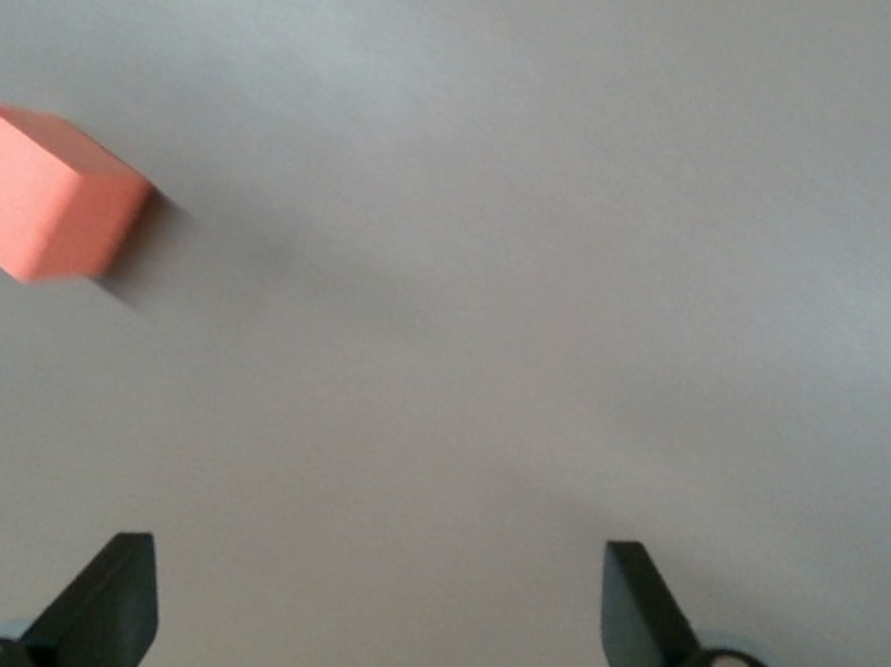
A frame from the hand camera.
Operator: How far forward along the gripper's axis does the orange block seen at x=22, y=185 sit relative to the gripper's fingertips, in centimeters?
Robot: 18.9 cm
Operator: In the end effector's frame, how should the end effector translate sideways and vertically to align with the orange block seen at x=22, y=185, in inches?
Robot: left: 6.9 in and up: 3.7 in
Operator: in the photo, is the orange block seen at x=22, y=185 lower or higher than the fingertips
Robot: higher
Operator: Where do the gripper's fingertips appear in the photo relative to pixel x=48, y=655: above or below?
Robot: above
